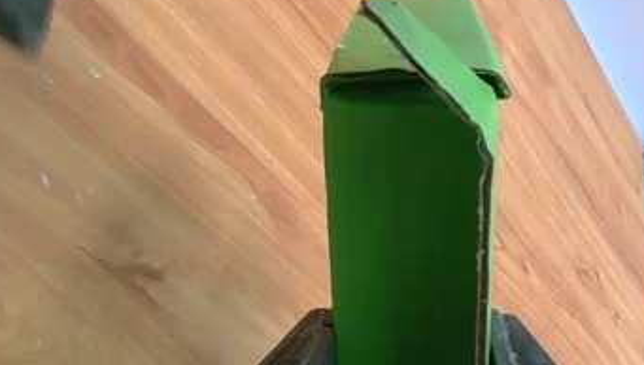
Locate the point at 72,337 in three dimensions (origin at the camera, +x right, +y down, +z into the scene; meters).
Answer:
(-0.063, 0.040, 0.211)

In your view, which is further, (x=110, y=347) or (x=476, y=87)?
(x=110, y=347)

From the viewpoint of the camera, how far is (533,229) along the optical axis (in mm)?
502

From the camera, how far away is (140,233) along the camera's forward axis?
0.240m

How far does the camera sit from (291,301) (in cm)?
28.6

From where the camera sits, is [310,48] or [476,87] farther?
[310,48]

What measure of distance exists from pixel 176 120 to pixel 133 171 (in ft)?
0.093

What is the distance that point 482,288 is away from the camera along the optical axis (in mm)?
109

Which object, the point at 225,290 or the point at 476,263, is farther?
the point at 225,290

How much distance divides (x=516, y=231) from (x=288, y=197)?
217mm

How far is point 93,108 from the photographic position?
9.44 inches

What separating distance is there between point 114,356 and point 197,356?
30mm

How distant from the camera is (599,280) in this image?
58.0 cm

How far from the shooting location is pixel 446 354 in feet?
0.370

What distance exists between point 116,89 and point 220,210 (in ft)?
0.164

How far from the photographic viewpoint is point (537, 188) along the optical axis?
0.527 metres

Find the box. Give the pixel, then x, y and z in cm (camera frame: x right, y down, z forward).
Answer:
(406, 188), at (1.2, 0.1, 10.9)

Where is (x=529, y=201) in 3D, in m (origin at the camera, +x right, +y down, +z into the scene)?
(0.133, 0.012, 0.507)
